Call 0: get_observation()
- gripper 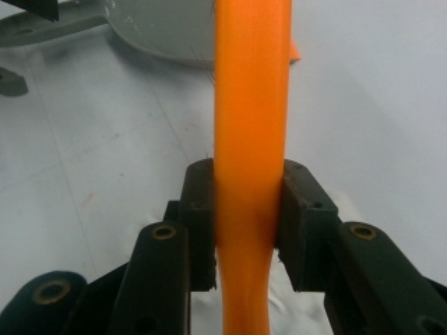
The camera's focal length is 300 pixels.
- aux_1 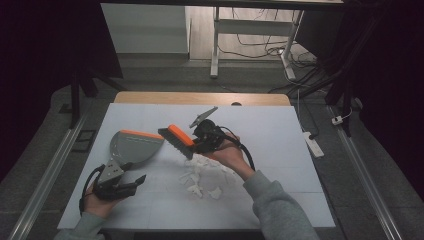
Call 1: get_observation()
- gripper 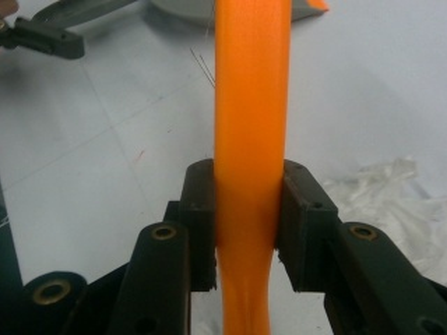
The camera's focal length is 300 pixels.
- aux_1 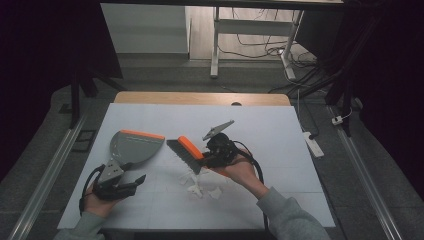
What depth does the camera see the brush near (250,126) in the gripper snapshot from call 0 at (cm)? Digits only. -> 8.6
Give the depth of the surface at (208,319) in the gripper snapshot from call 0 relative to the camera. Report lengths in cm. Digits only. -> 19.1
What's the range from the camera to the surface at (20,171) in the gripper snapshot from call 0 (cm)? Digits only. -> 23.7
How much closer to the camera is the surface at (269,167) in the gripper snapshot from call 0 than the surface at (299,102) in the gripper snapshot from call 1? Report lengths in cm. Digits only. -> 14.9
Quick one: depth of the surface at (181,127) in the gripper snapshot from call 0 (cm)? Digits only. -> 24.3
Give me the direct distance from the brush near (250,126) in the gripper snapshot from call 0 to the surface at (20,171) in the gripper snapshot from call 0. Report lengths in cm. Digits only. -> 22.7
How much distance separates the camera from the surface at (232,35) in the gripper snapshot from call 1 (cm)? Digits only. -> 8.2
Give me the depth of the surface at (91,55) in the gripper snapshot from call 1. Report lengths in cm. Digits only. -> 29.3
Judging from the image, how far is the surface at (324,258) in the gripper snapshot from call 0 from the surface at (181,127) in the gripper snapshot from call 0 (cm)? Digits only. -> 18.5
